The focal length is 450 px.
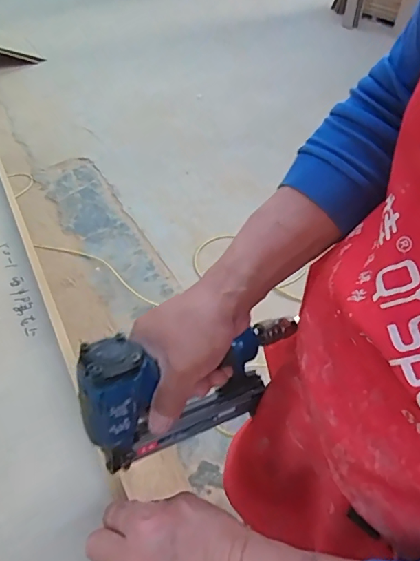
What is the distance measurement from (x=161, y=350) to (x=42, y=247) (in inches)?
75.34

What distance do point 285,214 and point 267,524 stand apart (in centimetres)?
34.6

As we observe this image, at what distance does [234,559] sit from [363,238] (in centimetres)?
27.0

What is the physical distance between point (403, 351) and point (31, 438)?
1.396ft

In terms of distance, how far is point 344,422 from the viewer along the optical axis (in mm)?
356

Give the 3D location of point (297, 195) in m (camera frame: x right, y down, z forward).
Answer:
(0.078, -0.077, 0.399)

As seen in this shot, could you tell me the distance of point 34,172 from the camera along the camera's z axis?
269.2 cm

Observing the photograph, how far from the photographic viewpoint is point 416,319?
0.904 feet

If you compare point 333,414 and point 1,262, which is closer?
point 333,414

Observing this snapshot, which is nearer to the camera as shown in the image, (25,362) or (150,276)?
(25,362)

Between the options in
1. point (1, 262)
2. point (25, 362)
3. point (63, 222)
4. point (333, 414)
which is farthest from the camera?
point (63, 222)

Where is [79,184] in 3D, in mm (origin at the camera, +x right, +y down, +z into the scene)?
(-752, -558, 2551)

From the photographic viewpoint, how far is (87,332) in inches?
70.17

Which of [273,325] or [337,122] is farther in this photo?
[273,325]

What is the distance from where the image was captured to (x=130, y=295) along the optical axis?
1.916 metres

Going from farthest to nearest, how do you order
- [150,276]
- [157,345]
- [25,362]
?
[150,276] > [25,362] > [157,345]

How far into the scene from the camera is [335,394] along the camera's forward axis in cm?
37.1

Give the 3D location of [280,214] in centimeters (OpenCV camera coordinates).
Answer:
(6.3, -6.0, 40.0)

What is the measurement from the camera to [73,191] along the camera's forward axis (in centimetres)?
248.9

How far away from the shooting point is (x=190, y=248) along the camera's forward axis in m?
2.109

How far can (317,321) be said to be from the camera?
1.333ft

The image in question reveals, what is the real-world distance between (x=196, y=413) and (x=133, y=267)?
160.2 centimetres

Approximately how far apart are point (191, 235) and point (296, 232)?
178.5 centimetres
